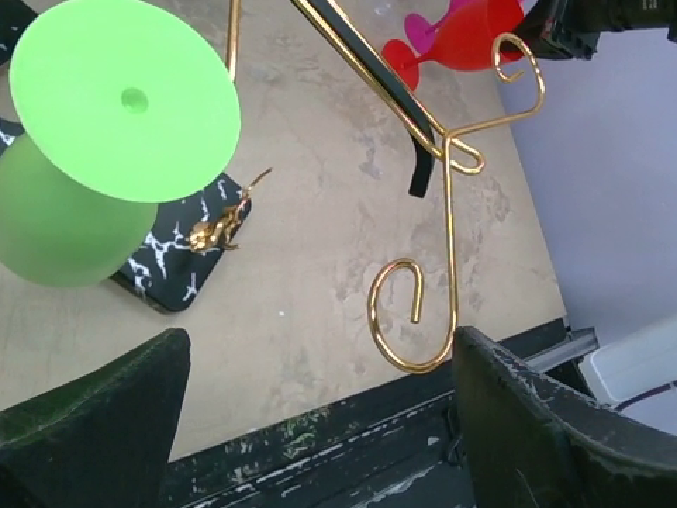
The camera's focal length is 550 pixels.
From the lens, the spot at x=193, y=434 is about 45.6 cm away.
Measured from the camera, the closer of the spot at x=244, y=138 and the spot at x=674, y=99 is the spot at x=244, y=138.
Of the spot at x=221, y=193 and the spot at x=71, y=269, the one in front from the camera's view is the spot at x=71, y=269.
